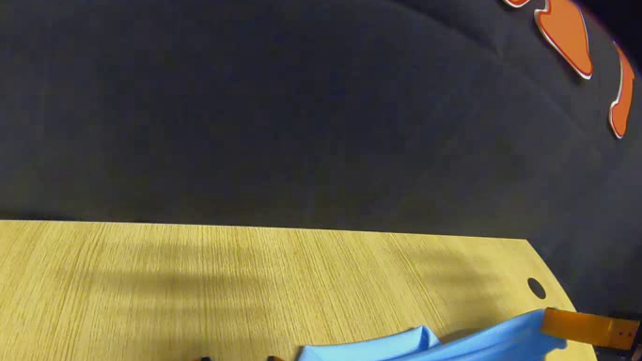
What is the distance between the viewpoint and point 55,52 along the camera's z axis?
142 millimetres

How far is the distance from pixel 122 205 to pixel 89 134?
10.0 centimetres

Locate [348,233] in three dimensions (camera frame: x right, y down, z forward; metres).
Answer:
(0.035, 0.074, 0.373)

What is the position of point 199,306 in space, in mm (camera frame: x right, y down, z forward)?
(-101, 121, 218)

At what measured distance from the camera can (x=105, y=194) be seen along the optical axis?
0.240m

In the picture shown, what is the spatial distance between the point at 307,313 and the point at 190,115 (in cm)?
21.9

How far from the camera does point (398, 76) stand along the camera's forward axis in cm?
23.9

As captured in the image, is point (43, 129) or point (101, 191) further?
point (101, 191)

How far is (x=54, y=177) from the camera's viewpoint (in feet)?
0.676

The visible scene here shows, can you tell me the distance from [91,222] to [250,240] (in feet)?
0.609

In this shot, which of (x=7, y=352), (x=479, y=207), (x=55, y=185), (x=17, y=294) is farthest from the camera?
(x=479, y=207)

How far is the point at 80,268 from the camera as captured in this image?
205mm

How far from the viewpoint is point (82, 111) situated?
0.590 feet

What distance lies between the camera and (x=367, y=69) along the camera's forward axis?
0.748ft

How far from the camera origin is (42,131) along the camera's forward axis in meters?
0.173

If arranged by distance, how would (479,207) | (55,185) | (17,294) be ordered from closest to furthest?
(17,294), (55,185), (479,207)

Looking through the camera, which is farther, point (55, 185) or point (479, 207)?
point (479, 207)

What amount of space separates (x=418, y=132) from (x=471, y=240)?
0.283m

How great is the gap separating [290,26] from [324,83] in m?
0.058

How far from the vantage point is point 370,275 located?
0.319m

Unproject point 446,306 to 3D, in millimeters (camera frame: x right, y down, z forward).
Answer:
(159, 154, 310)

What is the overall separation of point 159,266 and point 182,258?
26 millimetres

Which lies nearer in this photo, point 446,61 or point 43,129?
point 43,129
